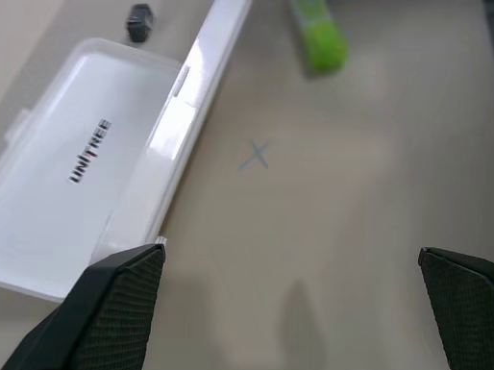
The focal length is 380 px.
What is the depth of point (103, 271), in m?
0.073
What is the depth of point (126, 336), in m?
0.074
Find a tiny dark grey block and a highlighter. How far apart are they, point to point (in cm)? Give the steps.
Tiny dark grey block: at (140, 21), depth ~ 26.9 cm
Highlighter: at (318, 39), depth ~ 26.7 cm
Offset across the image ~ 12.8 cm
Depth offset = 26.9 - 26.7 = 0.2 cm
Straight-line distance = sqrt(offset across the image**2 + depth offset**2) = sqrt(12.8**2 + 0.2**2) = 12.8 cm
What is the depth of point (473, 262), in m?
0.081
